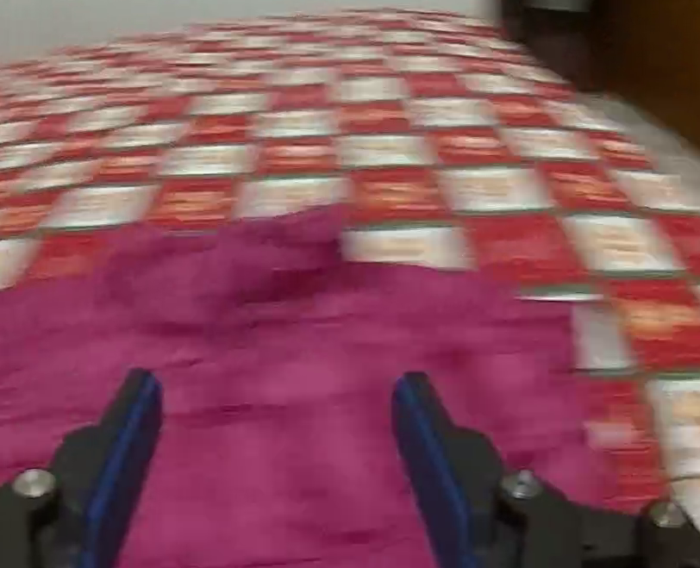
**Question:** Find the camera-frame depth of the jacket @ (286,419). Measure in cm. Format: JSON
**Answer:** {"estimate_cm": 28.3}

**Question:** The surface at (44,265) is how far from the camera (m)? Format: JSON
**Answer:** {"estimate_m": 0.409}

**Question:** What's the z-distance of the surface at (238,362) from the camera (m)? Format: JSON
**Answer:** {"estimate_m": 0.315}

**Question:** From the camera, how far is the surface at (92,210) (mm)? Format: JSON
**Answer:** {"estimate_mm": 478}

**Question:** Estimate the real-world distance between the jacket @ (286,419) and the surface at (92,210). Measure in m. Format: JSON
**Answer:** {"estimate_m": 0.329}

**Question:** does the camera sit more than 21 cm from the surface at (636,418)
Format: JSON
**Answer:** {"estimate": true}

